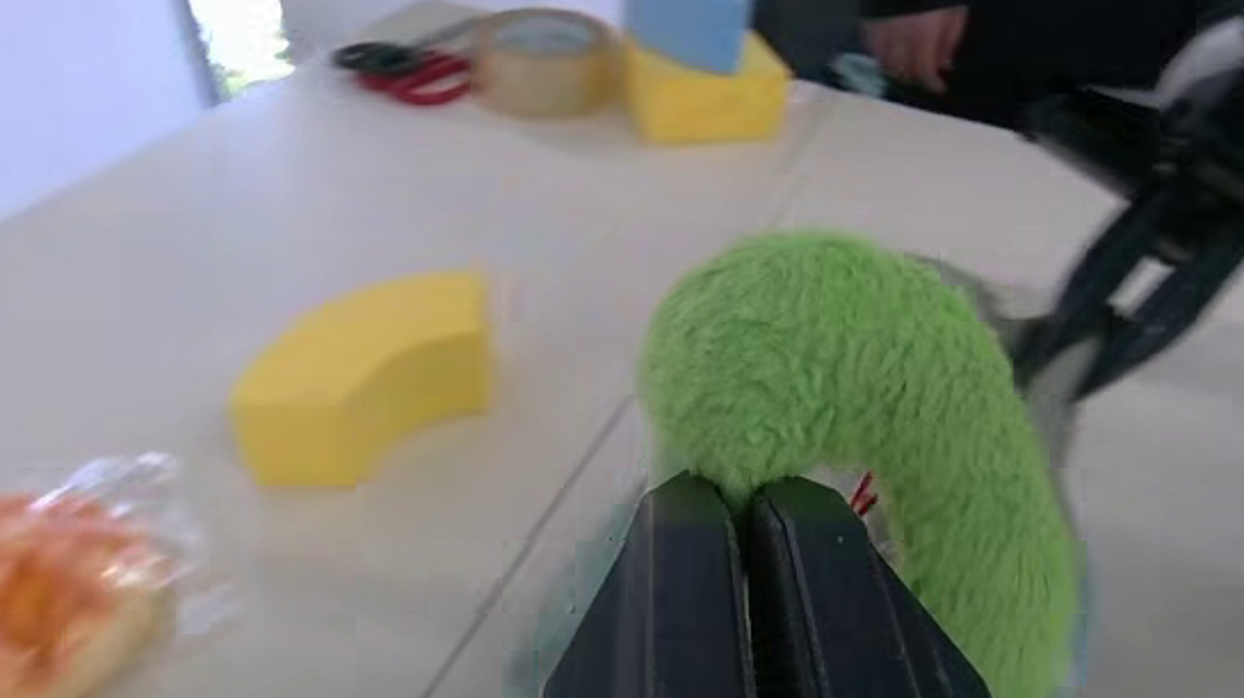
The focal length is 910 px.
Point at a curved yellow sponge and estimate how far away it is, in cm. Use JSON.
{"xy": [386, 361], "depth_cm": 37.4}
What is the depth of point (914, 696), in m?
0.06
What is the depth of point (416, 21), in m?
0.80
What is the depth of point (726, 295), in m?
0.10
